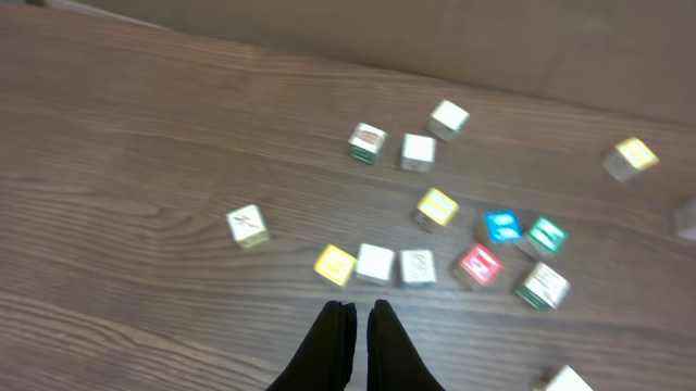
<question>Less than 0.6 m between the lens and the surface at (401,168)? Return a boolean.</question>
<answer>True</answer>
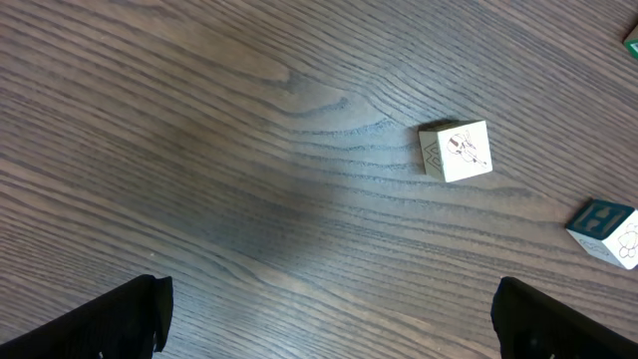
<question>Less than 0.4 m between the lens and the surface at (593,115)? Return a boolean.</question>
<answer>True</answer>
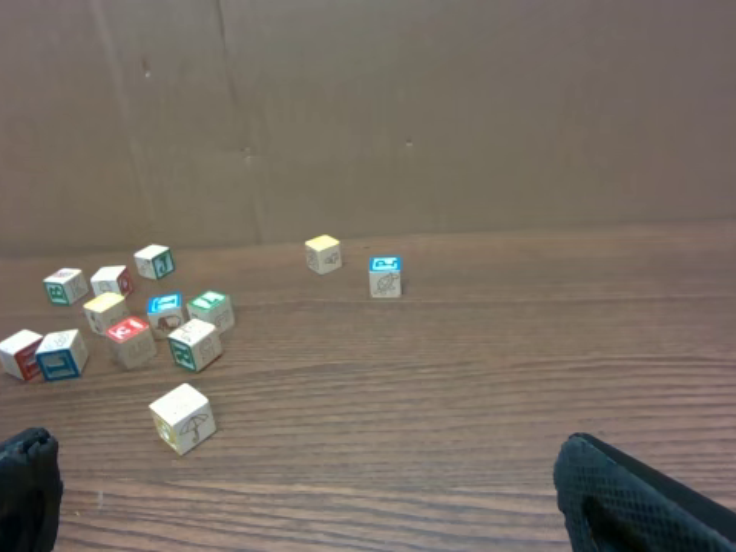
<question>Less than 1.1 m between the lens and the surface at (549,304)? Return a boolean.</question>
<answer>True</answer>
